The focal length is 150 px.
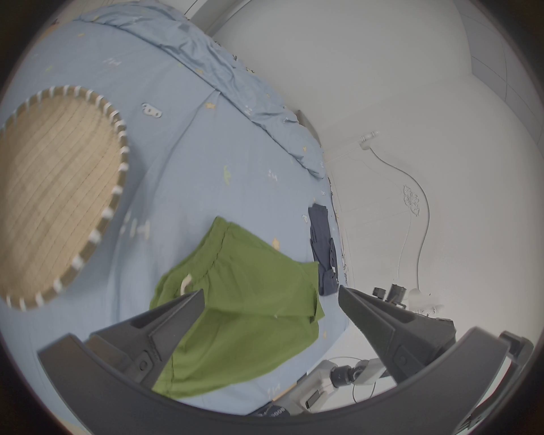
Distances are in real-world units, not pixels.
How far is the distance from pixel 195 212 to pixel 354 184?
116.0cm

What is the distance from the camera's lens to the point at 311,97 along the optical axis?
123.3cm

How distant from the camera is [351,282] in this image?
33.80 inches

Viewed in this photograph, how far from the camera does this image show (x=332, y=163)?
1.255 meters

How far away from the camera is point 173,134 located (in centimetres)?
24.6

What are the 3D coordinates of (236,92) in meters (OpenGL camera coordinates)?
(-0.131, 0.462, -0.432)

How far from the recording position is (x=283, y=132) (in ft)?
2.033

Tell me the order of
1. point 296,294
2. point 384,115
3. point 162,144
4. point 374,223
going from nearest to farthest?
point 162,144, point 296,294, point 374,223, point 384,115

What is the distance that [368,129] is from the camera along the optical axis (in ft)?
3.712

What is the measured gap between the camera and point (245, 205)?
361 mm

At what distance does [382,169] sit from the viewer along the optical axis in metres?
0.924

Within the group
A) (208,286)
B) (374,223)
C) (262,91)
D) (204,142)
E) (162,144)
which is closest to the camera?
(208,286)

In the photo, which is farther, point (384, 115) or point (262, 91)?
point (384, 115)

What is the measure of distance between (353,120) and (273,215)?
1.609 metres

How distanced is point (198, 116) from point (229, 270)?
0.377 meters

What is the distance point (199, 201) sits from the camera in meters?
0.264

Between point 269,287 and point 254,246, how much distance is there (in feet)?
0.282

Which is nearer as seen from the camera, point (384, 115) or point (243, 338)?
point (243, 338)

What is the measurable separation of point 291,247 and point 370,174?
97.1cm

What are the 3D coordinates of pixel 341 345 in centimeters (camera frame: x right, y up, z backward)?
(34.4, -63.2, -53.7)

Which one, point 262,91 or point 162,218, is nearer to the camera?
point 162,218

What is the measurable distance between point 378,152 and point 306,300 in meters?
1.245

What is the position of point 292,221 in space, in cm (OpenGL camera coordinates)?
(7.5, -1.3, -52.0)
